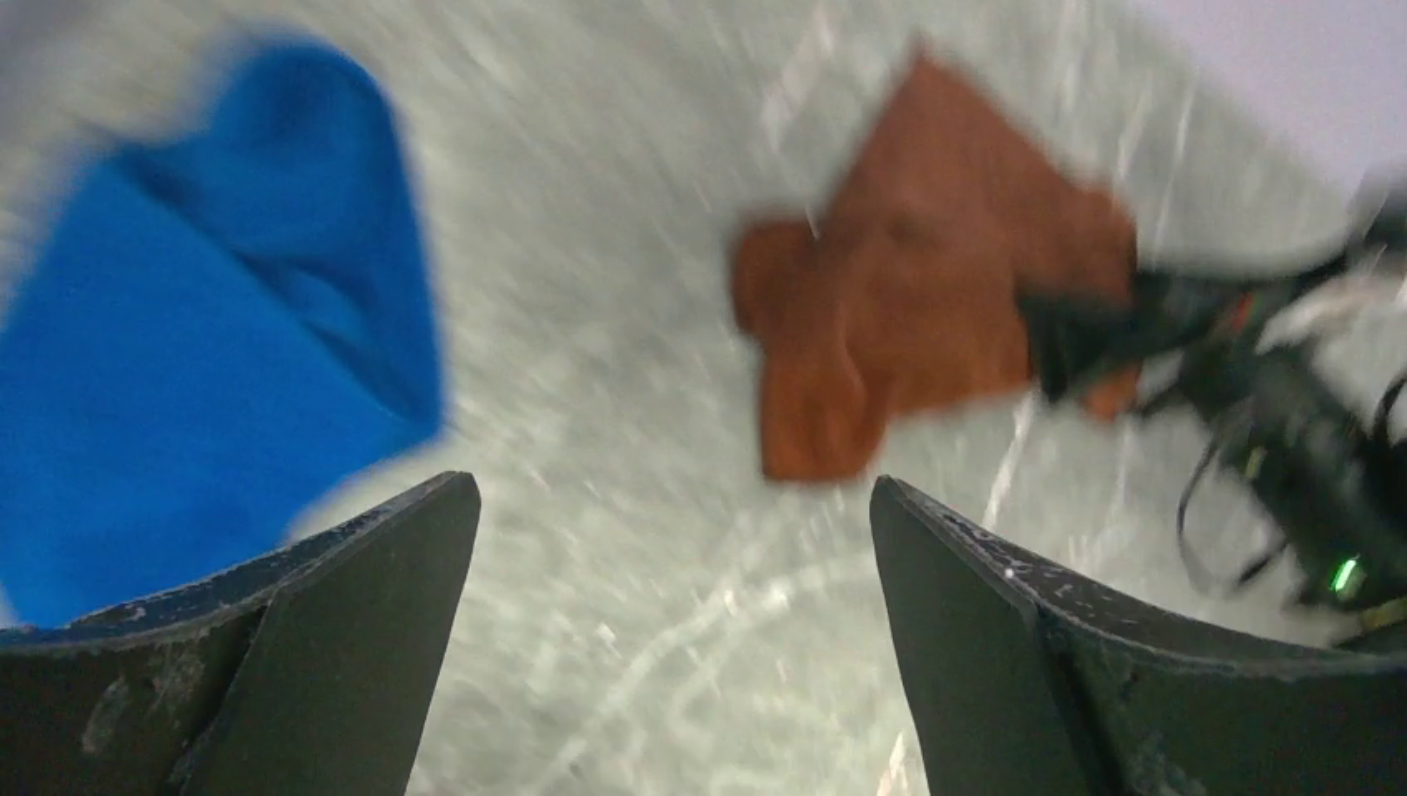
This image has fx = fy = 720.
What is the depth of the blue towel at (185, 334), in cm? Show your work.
Real size ≈ 14.7 cm
Edges: (79, 183), (305, 505)
Apparent size = √((305 - 79)² + (505 - 183)²) = 393 px
Distance from the camera = focal length × real size / apparent size = 720 × 14.7 / 393 = 26.9 cm
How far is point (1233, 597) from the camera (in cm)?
50.2
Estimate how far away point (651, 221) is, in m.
0.365
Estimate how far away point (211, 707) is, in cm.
6.9
